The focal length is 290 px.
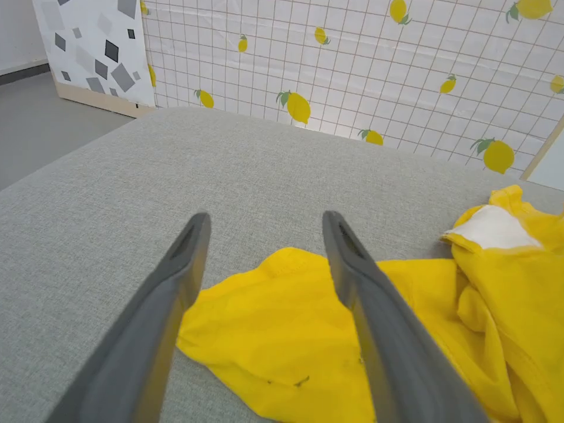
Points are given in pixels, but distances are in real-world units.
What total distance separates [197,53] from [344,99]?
493 millimetres

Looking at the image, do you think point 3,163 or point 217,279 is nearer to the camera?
point 217,279

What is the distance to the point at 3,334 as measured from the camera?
15.7cm

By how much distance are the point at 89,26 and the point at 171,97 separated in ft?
1.258

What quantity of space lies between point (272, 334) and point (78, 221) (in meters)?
0.187

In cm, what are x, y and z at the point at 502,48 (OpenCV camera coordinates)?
(52.0, -38.5, 68.5)

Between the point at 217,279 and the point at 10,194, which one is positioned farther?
the point at 10,194

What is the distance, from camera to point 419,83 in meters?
0.777

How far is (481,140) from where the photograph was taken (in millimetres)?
818

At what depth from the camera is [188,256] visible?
8.4 cm

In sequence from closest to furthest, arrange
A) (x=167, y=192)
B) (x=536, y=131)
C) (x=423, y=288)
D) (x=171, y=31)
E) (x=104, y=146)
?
(x=423, y=288) < (x=167, y=192) < (x=104, y=146) < (x=536, y=131) < (x=171, y=31)

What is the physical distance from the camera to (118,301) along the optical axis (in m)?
0.181

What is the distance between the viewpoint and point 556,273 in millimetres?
184

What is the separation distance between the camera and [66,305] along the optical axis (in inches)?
6.86

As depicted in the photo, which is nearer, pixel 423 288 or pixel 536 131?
pixel 423 288

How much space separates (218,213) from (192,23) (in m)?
0.854

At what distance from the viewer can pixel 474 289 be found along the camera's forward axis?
0.613 feet

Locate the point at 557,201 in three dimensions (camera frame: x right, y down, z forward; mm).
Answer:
(328, -12, 358)

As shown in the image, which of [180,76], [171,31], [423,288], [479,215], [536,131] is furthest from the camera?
[180,76]

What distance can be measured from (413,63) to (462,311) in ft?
2.496

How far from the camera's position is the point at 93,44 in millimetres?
964

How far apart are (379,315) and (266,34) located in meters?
0.911

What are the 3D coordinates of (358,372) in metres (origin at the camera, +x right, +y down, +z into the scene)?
(0.040, 0.085, 0.157)
